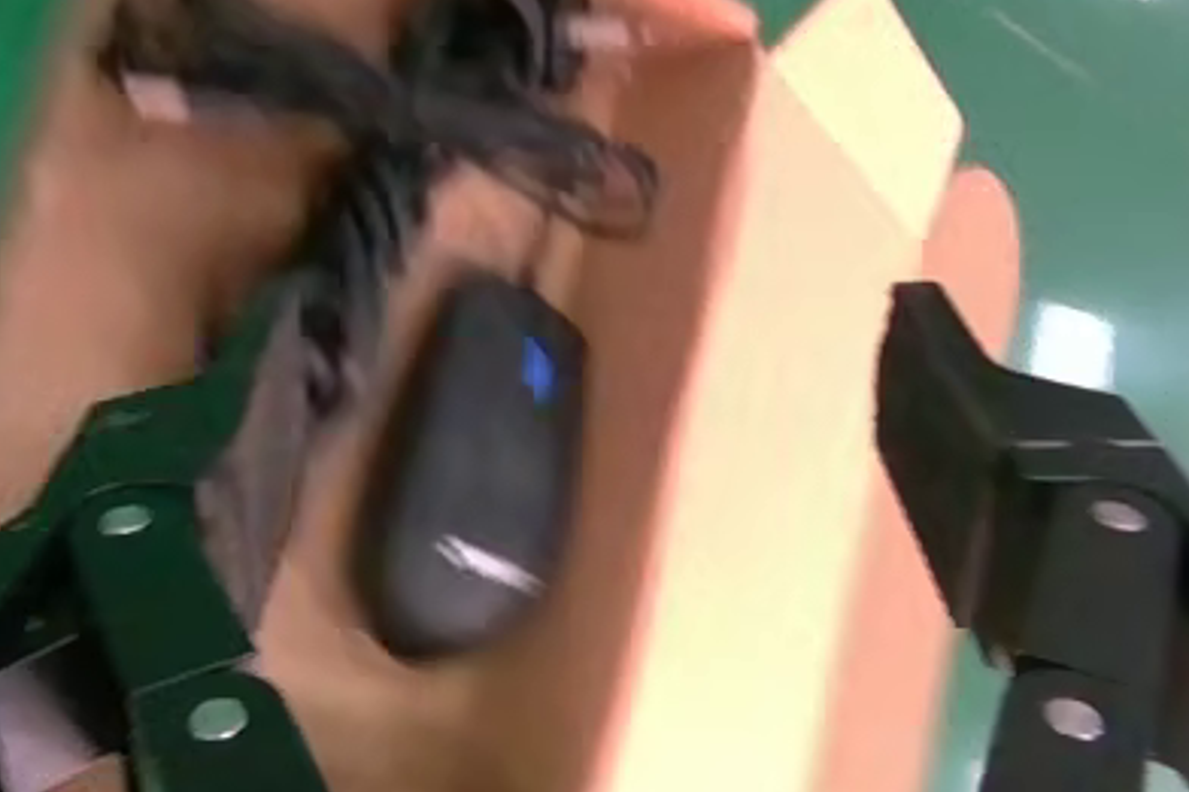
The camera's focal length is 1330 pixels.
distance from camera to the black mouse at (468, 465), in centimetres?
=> 36.4 centimetres
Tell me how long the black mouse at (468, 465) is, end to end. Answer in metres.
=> 0.106 metres
